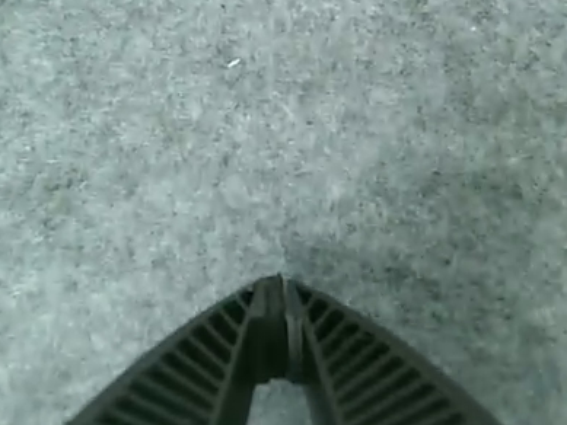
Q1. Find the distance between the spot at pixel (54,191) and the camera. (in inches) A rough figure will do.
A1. Roughly 6 inches.

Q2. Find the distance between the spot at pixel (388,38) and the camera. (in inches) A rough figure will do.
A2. Roughly 7 inches.

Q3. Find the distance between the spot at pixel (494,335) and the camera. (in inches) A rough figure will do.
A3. Roughly 6 inches.

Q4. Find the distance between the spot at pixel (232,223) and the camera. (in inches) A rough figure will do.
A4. Roughly 6 inches.

